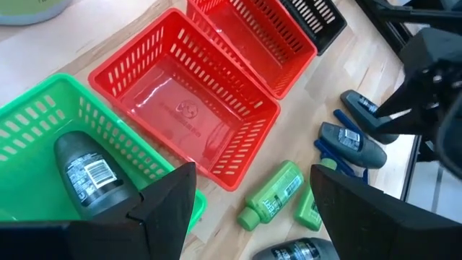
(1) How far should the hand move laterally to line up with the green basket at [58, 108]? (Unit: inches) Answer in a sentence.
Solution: The lateral shift required before the jaws line up with the green basket at [58, 108] is 6 in left.
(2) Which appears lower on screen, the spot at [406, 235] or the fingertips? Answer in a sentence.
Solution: In the picture, the spot at [406, 235] appears lower than the fingertips.
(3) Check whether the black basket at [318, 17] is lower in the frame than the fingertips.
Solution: No.
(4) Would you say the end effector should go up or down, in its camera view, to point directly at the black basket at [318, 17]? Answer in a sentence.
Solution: As shown by the wrist cam, the gripper reaches the black basket at [318, 17] in aim by moving up.
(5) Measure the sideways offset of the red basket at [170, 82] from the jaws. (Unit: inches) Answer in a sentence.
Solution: Lining my fingers up with the red basket at [170, 82] takes a sideways move of 3 in left.
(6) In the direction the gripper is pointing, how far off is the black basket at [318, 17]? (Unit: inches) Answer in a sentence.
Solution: Ignoring sideways offset, the black basket at [318, 17] is ahead of the fingertips along the gripper's pointing direction by 13 in.
